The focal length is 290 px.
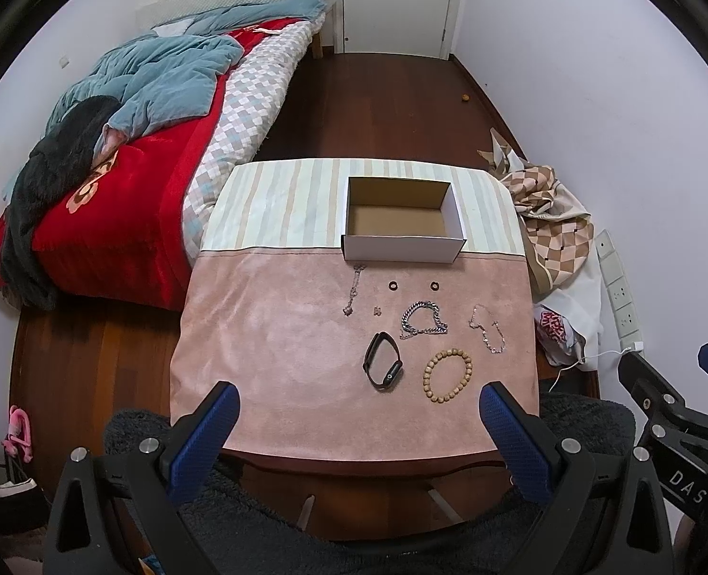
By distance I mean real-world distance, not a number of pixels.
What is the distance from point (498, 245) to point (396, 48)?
7.248 feet

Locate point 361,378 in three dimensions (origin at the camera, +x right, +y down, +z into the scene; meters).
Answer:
(0.009, 0.121, 0.377)

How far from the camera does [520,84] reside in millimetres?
997

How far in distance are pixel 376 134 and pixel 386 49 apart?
1.26m

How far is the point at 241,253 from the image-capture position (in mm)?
458

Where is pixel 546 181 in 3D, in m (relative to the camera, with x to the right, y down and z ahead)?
(0.605, -0.342, 0.734)

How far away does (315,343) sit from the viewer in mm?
396

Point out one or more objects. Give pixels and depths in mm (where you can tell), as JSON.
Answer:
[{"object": "open white cardboard box", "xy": [403, 228], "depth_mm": 477}, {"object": "thin silver chain", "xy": [488, 328]}, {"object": "bed", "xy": [118, 166]}, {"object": "wooden bead bracelet", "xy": [446, 375]}, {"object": "pink cloth", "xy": [271, 346], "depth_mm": 394}, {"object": "thick silver chain", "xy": [423, 318]}]

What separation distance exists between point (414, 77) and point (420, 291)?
1845mm

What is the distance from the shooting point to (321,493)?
650 mm

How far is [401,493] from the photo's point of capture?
64.9 cm

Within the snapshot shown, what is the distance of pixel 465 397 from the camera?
363mm

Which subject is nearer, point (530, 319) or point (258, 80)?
point (530, 319)

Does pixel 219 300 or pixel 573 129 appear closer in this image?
pixel 219 300

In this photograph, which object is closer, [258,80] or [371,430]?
[371,430]

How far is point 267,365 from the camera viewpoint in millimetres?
382

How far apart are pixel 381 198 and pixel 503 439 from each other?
1.463 ft

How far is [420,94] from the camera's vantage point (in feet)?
4.74
